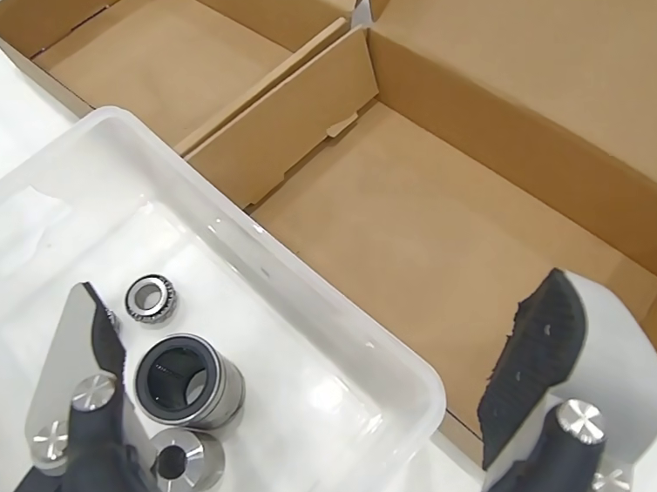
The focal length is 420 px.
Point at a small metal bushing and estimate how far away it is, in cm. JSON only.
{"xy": [185, 385], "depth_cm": 26.7}
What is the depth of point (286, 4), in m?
0.396
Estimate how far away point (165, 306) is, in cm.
31.3
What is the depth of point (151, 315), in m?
0.309
